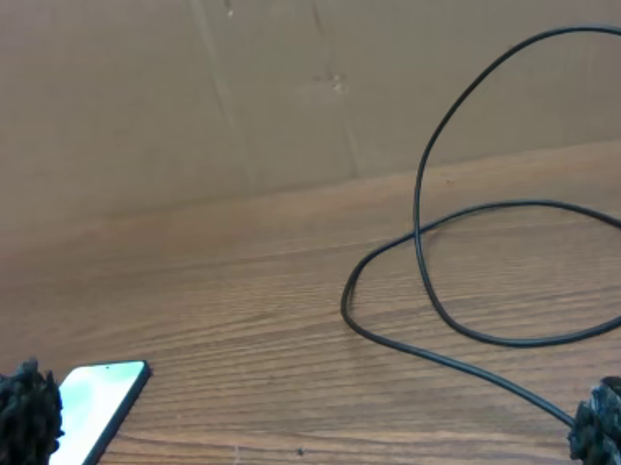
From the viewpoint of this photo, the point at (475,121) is 57.6 cm away.
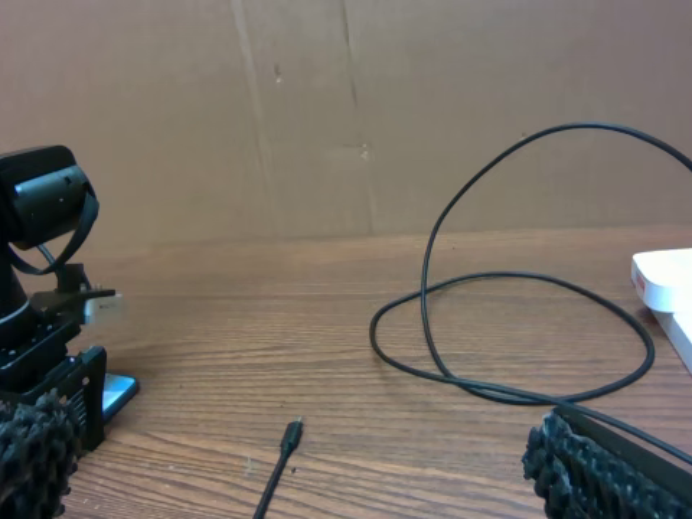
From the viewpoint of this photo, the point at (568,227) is 58.1 cm away.
